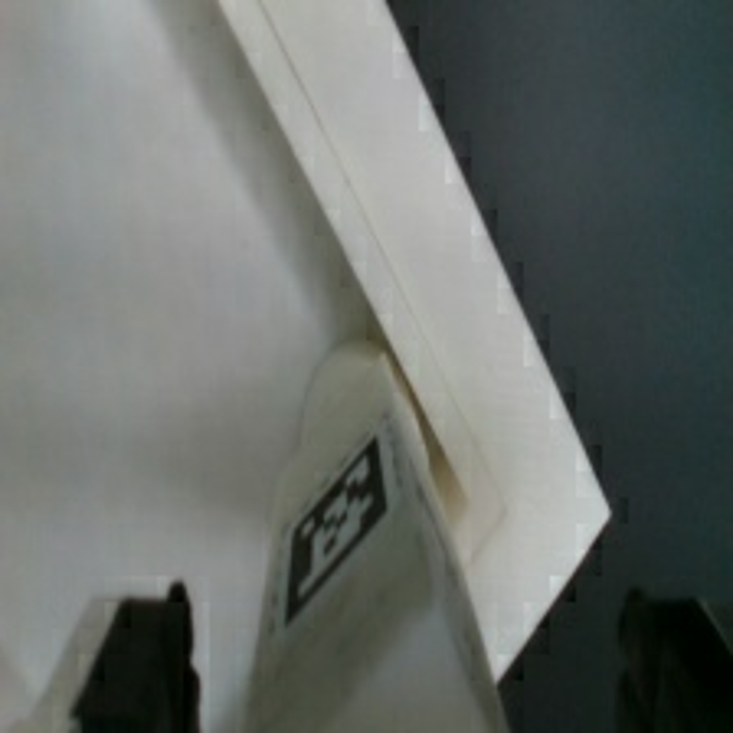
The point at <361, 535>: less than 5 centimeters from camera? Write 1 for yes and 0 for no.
0

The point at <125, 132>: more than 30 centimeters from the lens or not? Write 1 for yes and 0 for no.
0

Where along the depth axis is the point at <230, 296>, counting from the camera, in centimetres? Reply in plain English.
That's 14.4 centimeters.

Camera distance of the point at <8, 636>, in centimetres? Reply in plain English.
Looks like 15.3 centimeters.

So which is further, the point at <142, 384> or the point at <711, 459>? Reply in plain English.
It's the point at <711, 459>.

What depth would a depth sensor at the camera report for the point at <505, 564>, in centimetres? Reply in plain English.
Roughly 13.4 centimeters from the viewpoint.

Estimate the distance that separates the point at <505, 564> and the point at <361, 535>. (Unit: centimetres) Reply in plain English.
About 6.3 centimeters apart.

